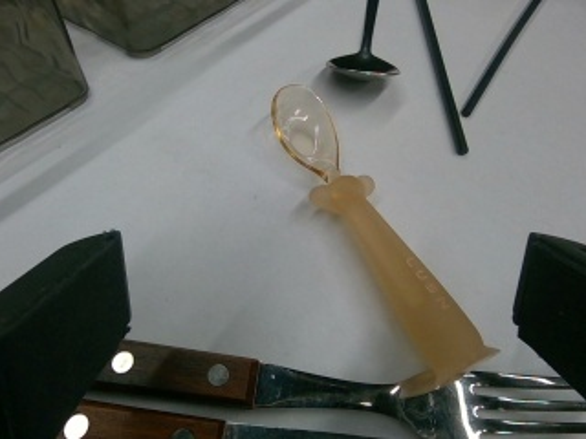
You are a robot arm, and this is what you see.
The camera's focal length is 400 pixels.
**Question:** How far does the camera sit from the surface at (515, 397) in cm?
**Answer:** 11.9cm

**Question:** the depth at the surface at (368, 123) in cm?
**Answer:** 18.7cm

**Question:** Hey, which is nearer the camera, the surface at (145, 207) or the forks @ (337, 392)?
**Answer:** The forks @ (337, 392)

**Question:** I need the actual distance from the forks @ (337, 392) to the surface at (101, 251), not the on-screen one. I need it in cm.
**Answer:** 7.5cm

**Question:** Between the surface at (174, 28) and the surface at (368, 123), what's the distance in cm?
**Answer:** 11.5cm

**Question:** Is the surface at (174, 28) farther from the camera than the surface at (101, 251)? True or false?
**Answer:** True

